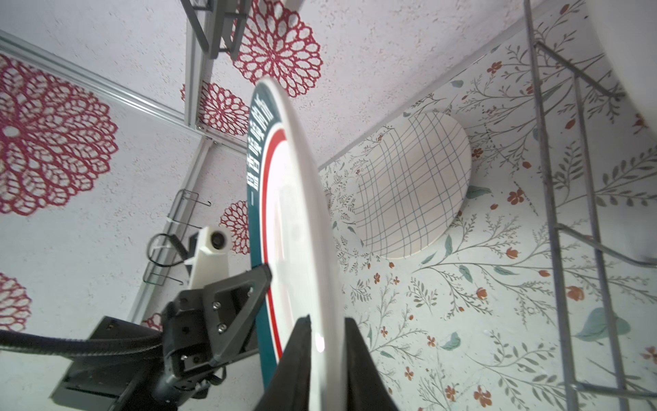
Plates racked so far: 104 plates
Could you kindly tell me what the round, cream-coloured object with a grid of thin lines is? A plate
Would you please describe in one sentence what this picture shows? A gripper holds a plate above a surface with a floral pattern, with another plate, a wire rack and another robotic arm or gripper also in view.
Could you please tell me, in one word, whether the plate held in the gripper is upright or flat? Upright
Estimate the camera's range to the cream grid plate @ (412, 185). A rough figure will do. 41 cm
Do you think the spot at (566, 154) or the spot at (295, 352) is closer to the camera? The spot at (295, 352)
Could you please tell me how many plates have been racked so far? So far, 104 plates have been racked.
